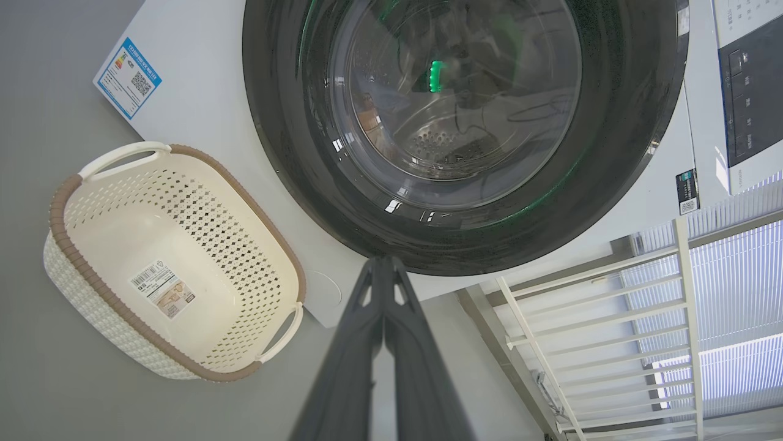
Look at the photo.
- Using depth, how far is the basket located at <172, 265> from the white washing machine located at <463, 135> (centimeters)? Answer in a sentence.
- The straight-line distance between the basket located at <172, 265> and the white washing machine located at <463, 135> is 45.5 centimeters.
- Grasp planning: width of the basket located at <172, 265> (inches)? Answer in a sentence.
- The basket located at <172, 265> is approximately 11.0 inches in width.
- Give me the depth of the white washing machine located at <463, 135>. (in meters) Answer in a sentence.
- The distance between the lens and the white washing machine located at <463, 135> is 0.382 meters.
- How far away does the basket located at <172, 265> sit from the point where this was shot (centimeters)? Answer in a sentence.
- The basket located at <172, 265> has a depth from the camera of 43.6 centimeters.
